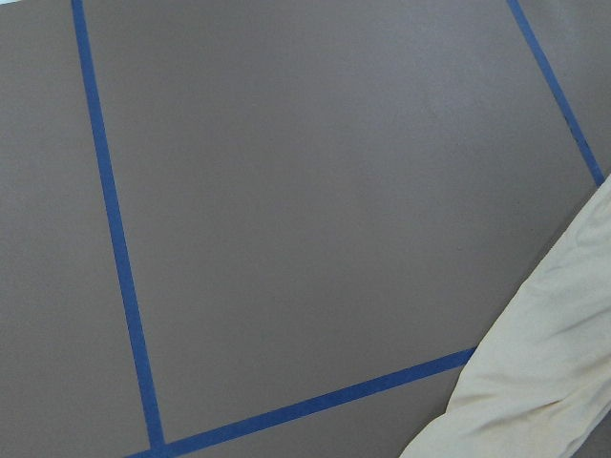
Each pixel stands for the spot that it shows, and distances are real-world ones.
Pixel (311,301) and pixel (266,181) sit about 4.1 in from each other.
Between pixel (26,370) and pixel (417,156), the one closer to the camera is pixel (26,370).
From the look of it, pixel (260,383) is 12.5 in from the camera.
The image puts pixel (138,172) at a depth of 13.9 in.
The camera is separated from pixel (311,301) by 13.2 in.
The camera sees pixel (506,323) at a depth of 13.3 in.
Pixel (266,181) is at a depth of 14.1 in.
